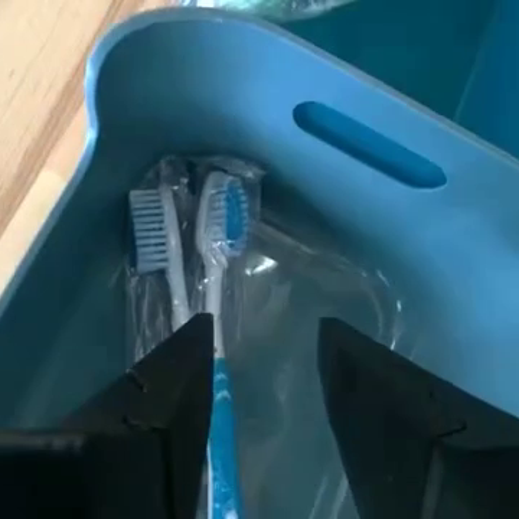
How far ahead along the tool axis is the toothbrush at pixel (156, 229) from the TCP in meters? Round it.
Approximately 0.06m
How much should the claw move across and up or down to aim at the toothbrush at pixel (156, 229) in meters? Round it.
0.03m left, 0.01m up
